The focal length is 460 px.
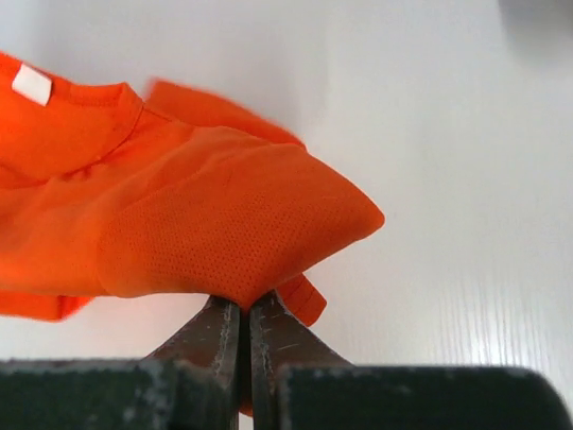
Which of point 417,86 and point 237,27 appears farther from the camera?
point 237,27

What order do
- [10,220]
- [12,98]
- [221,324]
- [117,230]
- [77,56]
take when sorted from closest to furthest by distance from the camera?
[221,324] → [117,230] → [10,220] → [12,98] → [77,56]

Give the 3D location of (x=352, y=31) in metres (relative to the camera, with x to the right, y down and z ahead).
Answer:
(0.062, -0.173, 0.443)

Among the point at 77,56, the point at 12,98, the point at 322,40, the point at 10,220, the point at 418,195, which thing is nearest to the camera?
the point at 10,220

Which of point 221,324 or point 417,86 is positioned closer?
point 221,324

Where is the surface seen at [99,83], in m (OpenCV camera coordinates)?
(-0.207, -0.146, 0.492)

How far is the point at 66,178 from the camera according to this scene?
0.907 ft

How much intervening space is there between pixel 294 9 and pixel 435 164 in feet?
0.689

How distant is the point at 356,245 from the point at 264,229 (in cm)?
27.2

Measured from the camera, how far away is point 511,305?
362 millimetres

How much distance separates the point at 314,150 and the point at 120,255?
0.288 meters

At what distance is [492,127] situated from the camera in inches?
15.55

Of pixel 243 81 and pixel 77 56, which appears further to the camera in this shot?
pixel 77 56

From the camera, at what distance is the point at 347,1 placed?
45.1cm

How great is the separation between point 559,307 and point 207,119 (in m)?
0.321

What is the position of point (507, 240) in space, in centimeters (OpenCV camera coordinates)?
(17.3, 2.0, 37.3)

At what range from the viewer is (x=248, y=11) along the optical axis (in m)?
0.472

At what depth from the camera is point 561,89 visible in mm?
391

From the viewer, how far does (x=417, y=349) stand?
36.7 cm

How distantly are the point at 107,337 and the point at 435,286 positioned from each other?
0.990ft

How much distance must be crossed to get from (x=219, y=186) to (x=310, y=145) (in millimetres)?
278

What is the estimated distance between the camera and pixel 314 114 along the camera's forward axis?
0.431m

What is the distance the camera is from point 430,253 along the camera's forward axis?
38.2 cm
